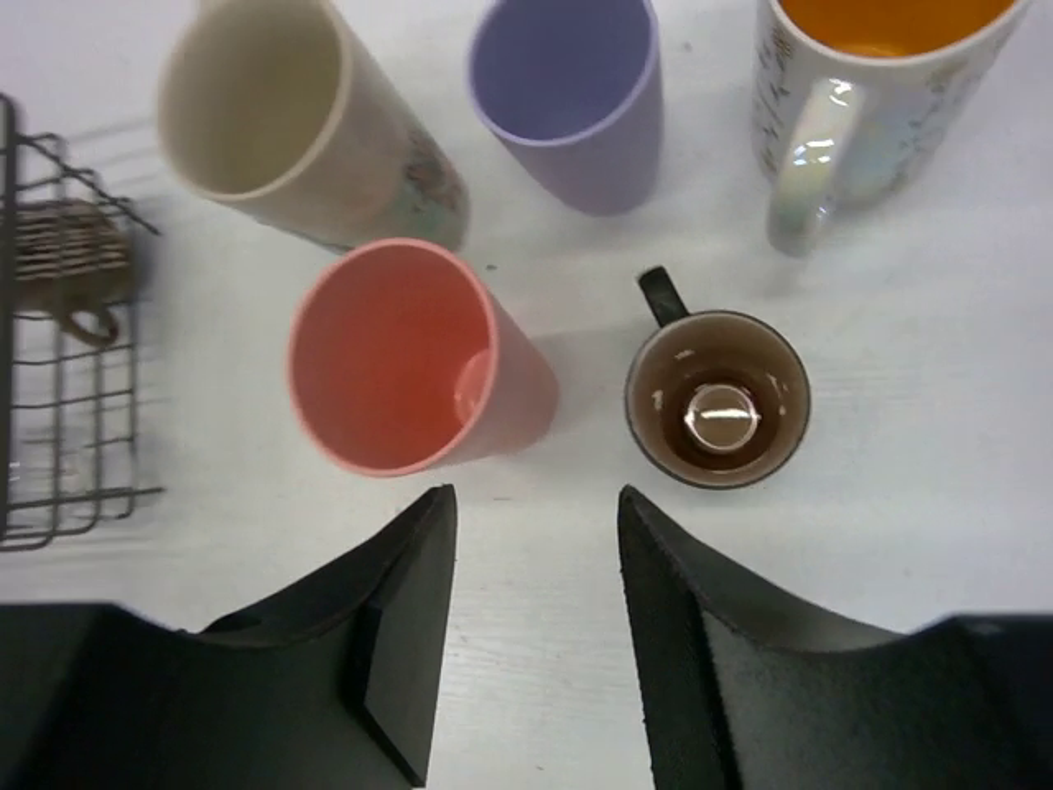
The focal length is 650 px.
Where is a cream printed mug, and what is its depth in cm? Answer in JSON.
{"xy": [282, 106], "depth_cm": 29.9}
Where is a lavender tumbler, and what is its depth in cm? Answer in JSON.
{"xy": [563, 91], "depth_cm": 31.2}
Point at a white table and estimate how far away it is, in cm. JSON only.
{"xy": [922, 494], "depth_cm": 28.9}
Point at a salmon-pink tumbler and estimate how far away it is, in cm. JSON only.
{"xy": [402, 361], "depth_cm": 30.3}
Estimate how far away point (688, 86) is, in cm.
33.8
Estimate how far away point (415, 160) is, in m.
0.29
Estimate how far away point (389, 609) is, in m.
0.08
